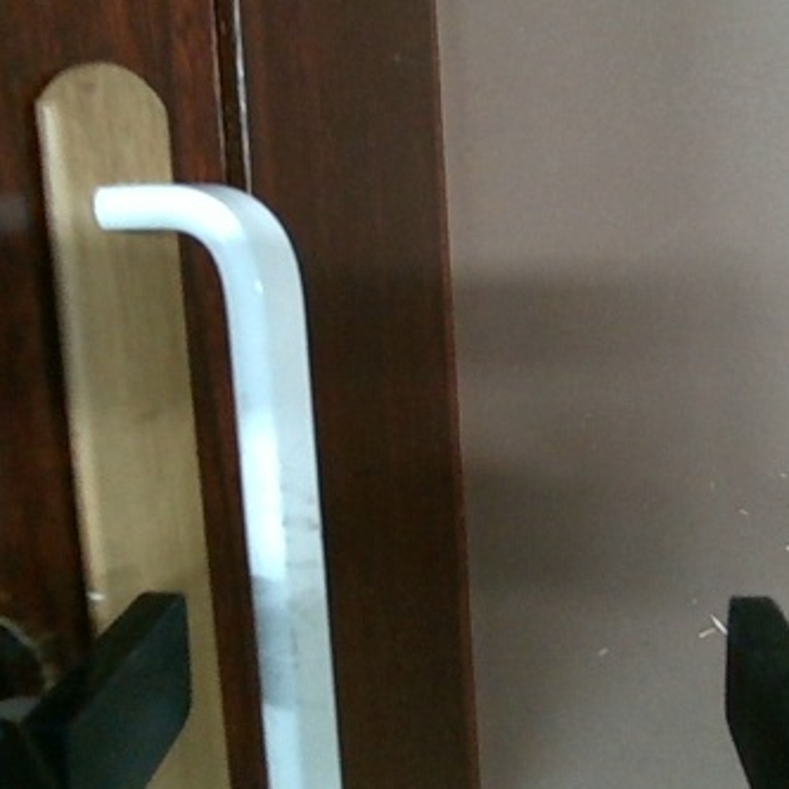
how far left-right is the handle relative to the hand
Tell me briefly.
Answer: It's 3.2 centimetres to the left.
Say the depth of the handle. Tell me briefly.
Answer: 14.7 centimetres.
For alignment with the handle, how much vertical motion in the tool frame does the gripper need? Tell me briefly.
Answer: Should be 7.3 centimetres up.
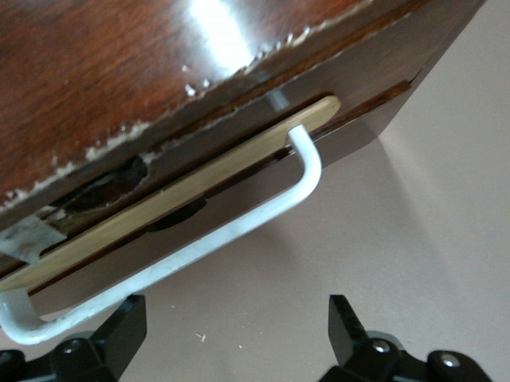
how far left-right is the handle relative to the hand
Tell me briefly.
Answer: It's 9.3 centimetres to the left.
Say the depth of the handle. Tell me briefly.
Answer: 13.5 centimetres.
